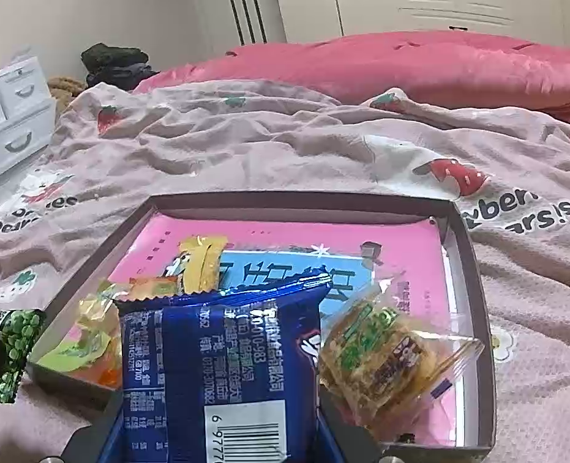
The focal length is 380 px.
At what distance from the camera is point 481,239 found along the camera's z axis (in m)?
0.296

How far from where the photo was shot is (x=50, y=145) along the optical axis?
2.237 ft

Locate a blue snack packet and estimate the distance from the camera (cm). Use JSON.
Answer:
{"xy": [228, 388], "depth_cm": 8.7}

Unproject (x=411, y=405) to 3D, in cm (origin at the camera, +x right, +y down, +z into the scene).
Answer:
(5.5, 6.9, 13.8)

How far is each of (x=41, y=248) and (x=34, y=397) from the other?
0.682ft

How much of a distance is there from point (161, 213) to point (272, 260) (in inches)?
5.80

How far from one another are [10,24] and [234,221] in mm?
2013

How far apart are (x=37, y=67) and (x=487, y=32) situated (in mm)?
2594

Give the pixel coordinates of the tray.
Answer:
[482,333]

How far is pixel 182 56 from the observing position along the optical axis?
2.953m

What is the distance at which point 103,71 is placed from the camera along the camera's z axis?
1895 millimetres

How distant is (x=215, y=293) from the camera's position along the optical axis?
104 millimetres

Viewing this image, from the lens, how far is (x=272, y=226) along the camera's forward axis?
35.3 centimetres

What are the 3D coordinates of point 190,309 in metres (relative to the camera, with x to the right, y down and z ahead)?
(-0.026, 0.021, 0.098)

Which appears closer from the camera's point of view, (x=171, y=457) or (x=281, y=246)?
(x=171, y=457)

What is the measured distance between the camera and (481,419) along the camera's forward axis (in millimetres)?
156

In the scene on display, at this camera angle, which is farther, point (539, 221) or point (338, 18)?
point (338, 18)

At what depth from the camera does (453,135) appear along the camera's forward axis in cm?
44.3

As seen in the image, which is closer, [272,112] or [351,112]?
[351,112]
